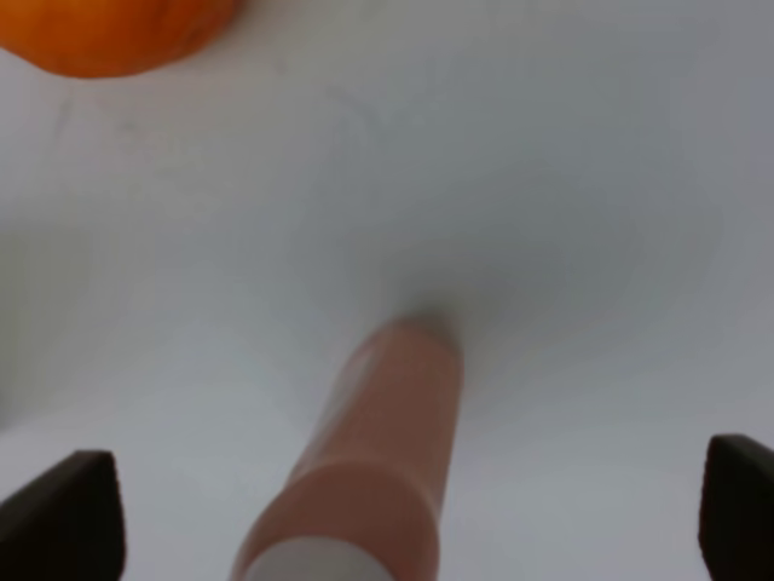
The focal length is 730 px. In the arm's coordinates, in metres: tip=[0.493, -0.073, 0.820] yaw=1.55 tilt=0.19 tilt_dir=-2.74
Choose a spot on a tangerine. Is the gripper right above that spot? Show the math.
Tangerine: at (108, 29)
Where the gripper would land: (424, 335)
Error right in the image: about -0.065 m
Error up in the image: about 0.077 m
Image right, in the arm's axes = (cos(yaw), sin(yaw)) = (cos(1.55), sin(1.55)) = (0.021, 1.000)
Image up, in the arm's axes = (-sin(yaw), cos(yaw)) = (-1.000, 0.021)
Move = error right * image right + error up * image up = -0.065 * (0.021, 1.000) + 0.077 * (-1.000, 0.021) = (-0.078, -0.063) m
Target = tip + move = (0.493, -0.073) + (-0.078, -0.063) = (0.415, -0.136) m
Length of the move = sqrt((-0.078)^2 + (-0.063)^2) = 0.100 m
Lined up (within 0.02 m)? 0.100 >= 0.02, so no
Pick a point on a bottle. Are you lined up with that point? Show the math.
Bottle: at (376, 449)
Where the gripper would land: (424, 335)
Error right in the image: about -0.008 m
Error up in the image: about -0.007 m
Image right, in the arm's axes = (cos(yaw), sin(yaw)) = (cos(1.55), sin(1.55)) = (0.021, 1.000)
Image up, in the arm's axes = (-sin(yaw), cos(yaw)) = (-1.000, 0.021)
Move = error right * image right + error up * image up = -0.008 * (0.021, 1.000) + (-0.007) * (-1.000, 0.021) = (0.007, -0.008) m
Target = tip + move = (0.493, -0.073) + (0.007, -0.008) = (0.500, -0.081) m
Length of the move = sqrt(0.007^2 + (-0.008)^2) = 0.011 m
Lined up (within 0.02 m)? 0.011 < 0.02, so yes
